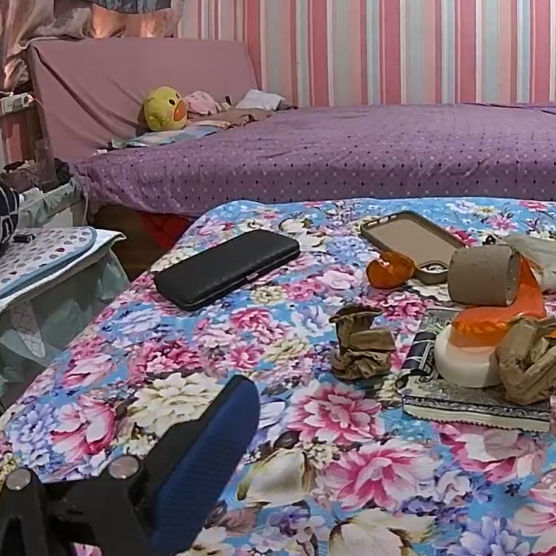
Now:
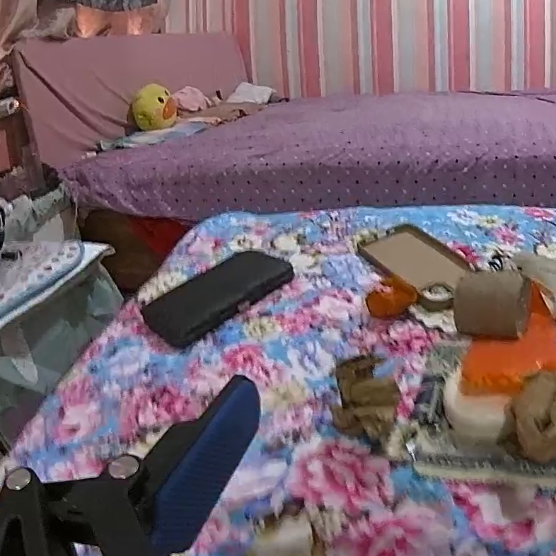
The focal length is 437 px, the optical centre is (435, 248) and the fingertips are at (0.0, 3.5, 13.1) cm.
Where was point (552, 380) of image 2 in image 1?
[533, 326]
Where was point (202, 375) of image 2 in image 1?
[210, 333]
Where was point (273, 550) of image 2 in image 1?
[266, 479]
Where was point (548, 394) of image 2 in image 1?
[529, 337]
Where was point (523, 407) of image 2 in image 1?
[506, 350]
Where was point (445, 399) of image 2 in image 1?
[436, 351]
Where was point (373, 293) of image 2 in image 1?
[374, 265]
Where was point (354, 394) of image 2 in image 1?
[352, 342]
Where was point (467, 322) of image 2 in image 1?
[460, 291]
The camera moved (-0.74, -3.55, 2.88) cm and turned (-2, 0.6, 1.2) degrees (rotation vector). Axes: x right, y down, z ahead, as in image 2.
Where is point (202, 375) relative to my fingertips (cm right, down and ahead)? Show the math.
Match in image 1: (210, 333)
Lens distortion: too large to triangulate
Estimated depth ≈ 28.9 cm
Right of the camera ≈ -17.8 cm
Down from the camera ≈ 9.7 cm
Offset = (right, down, depth) - fingertips = (-17.8, 9.7, 28.9) - (0.0, 3.5, 13.1) = (-17.8, 6.2, 15.8) cm
Between the fingers? no
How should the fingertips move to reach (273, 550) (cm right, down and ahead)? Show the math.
Match in image 1: (266, 479)
Lens distortion: too large to triangulate
Estimated depth ≈ 17.0 cm
Right of the camera ≈ -8.2 cm
Down from the camera ≈ 15.3 cm
Offset = (right, down, depth) - fingertips = (-8.2, 15.3, 17.0) - (0.0, 3.5, 13.1) = (-8.2, 11.8, 3.9) cm
Between the fingers? no
